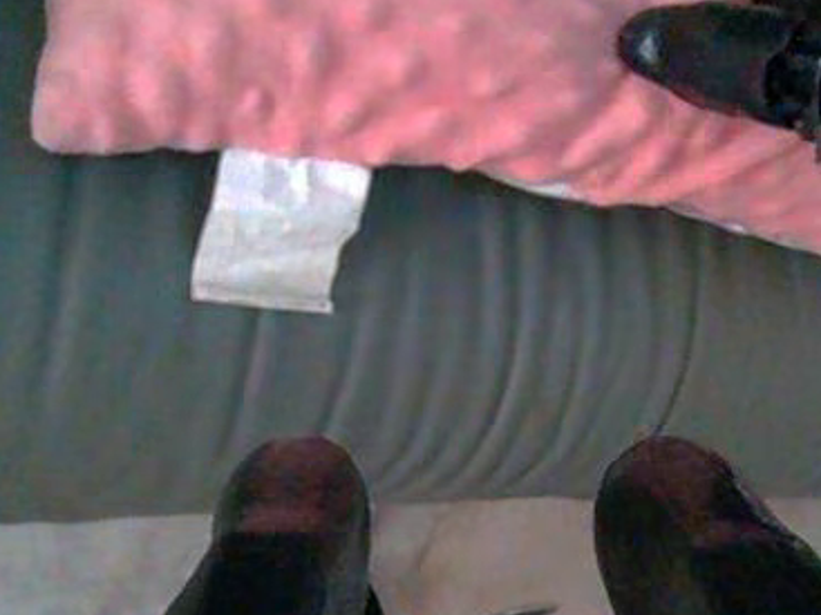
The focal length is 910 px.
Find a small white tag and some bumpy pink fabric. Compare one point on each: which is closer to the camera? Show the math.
Small white tag: at (280, 222), depth ≈ 27.3 cm
Bumpy pink fabric: at (341, 23), depth ≈ 24.1 cm
Comparison: 24.1 < 27.3
Closer to the camera: bumpy pink fabric
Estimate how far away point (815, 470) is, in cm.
44.5
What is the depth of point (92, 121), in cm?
23.6
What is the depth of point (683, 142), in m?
0.300
